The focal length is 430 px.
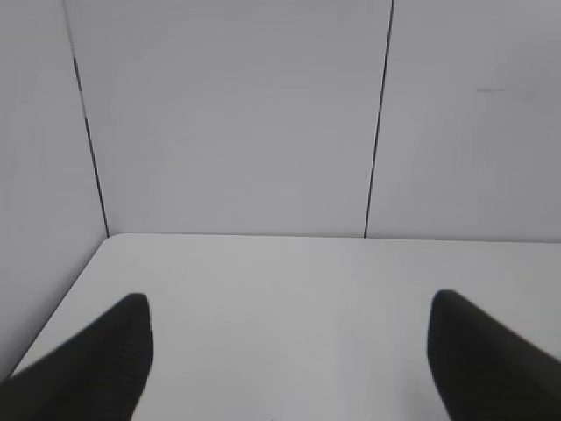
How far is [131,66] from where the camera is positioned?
1.856 feet

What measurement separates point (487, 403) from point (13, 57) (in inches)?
20.32

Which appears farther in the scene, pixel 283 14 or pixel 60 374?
pixel 283 14

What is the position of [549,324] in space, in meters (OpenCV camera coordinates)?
(0.315, 0.151, 0.511)

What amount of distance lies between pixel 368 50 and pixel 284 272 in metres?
0.312

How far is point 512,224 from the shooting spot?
2.150 feet

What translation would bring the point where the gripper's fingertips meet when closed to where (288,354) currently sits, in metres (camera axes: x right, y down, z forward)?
(0.006, 0.135, 0.344)

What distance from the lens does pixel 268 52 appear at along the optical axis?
1.812 feet

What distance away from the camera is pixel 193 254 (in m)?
0.630

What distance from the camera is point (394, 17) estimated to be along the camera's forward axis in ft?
1.732

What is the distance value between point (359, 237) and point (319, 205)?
8.6 centimetres

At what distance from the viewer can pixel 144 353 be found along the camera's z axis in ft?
0.368

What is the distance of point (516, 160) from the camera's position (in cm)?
60.7

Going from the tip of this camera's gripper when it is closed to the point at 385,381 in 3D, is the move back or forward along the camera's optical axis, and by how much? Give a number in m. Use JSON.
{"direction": "forward", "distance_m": 0.315}

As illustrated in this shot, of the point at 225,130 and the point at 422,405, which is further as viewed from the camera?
the point at 225,130

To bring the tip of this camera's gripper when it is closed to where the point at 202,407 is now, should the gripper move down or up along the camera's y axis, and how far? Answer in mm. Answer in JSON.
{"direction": "down", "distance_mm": 162}

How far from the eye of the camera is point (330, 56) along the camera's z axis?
552 millimetres

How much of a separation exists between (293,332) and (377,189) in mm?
253

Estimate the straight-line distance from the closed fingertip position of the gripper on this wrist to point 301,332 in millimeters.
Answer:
393

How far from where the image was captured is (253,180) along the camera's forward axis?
636 mm

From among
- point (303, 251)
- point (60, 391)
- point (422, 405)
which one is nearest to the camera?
point (60, 391)

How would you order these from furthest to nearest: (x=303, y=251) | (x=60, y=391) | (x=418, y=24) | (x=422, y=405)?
(x=303, y=251) → (x=418, y=24) → (x=422, y=405) → (x=60, y=391)

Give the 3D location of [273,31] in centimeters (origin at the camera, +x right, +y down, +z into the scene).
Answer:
(-0.8, -20.6, 54.0)

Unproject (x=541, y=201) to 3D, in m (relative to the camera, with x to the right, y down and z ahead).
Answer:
(0.381, 0.007, 0.636)

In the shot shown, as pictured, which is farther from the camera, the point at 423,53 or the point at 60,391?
the point at 423,53

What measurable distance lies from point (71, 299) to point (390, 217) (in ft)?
1.486

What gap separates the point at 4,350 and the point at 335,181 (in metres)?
0.447
